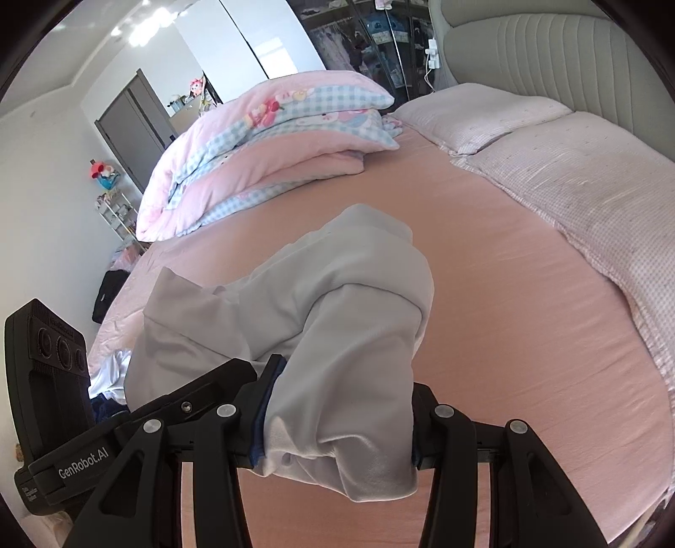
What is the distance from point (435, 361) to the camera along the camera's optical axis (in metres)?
0.244

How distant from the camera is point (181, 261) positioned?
2.530 ft

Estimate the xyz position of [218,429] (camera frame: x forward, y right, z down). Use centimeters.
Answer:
(6.6, -3.6, 4.2)

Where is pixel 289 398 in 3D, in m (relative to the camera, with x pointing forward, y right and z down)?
(0.080, -0.016, 0.034)

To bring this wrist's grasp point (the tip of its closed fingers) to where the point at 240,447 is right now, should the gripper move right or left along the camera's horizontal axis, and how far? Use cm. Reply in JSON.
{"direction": "left", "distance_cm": 3.0}

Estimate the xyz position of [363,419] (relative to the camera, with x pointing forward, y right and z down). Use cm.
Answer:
(7.4, 0.8, 3.9)

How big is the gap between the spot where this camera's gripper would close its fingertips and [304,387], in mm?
51

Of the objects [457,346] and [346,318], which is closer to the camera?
[346,318]

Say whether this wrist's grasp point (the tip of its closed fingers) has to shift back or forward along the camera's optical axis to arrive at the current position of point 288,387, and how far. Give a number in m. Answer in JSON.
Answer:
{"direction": "back", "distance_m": 0.046}

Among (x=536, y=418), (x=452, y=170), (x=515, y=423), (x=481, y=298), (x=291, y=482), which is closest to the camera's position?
(x=515, y=423)

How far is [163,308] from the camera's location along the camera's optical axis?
13.6cm

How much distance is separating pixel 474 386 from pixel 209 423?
0.225 meters

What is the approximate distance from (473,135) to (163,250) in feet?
4.047

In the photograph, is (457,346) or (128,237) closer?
(457,346)

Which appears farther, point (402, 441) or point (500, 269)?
point (500, 269)

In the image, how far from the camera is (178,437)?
0.064 m

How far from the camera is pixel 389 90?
1495 millimetres

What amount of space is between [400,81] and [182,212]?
1.768 m

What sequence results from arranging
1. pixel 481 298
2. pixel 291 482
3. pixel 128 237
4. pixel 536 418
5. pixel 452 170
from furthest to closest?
pixel 128 237, pixel 452 170, pixel 481 298, pixel 291 482, pixel 536 418

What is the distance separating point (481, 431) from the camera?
68 mm

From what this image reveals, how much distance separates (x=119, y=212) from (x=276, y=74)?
2005 millimetres

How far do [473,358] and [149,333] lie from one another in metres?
0.273

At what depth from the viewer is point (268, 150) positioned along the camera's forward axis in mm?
580

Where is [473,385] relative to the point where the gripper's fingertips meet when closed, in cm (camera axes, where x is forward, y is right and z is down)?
(8.1, 12.7, 5.0)

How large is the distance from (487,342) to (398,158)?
1.797 feet

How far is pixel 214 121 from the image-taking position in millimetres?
574

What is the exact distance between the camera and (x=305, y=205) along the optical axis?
0.615m
